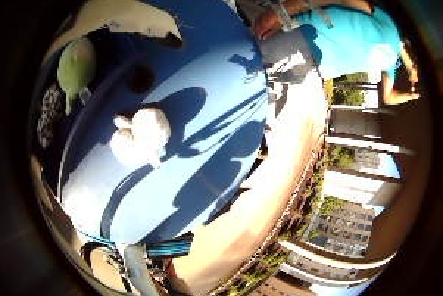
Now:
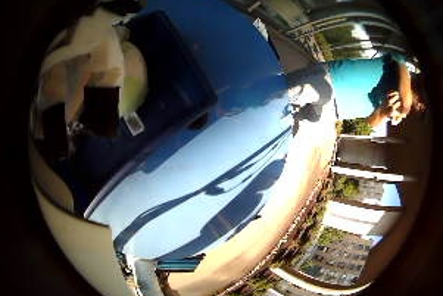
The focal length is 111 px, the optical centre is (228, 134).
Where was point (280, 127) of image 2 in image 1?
[253, 85]
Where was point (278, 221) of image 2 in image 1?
[278, 193]
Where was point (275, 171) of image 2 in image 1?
[255, 134]
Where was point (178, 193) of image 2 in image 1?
[138, 162]
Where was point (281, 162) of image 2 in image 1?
[261, 125]
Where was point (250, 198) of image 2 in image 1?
[227, 164]
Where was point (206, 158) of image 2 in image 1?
hidden
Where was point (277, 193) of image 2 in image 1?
[272, 165]
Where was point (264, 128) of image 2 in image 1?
[230, 86]
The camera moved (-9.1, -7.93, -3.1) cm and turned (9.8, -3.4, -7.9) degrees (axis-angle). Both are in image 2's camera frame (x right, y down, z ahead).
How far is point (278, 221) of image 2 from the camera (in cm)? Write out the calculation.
In image 1: (278, 193)
Lens distortion: too large to triangulate
Depth ≈ 230.6 cm
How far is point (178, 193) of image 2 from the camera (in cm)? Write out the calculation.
In image 1: (138, 162)
Lens distortion: too large to triangulate
Depth ≈ 25.9 cm
